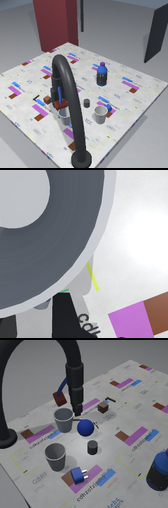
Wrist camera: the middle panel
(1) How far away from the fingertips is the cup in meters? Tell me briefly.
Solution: The gap from the gripper tips to the cup is around 0.047 meters.
